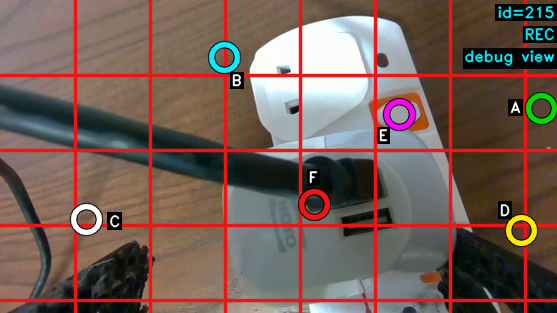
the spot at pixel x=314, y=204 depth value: 5 centimetres
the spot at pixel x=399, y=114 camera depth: 11 centimetres
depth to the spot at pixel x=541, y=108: 12 centimetres
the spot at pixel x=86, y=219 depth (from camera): 18 centimetres
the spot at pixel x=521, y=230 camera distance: 11 centimetres
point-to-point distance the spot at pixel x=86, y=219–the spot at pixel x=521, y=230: 23 centimetres
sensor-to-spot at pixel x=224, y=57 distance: 17 centimetres
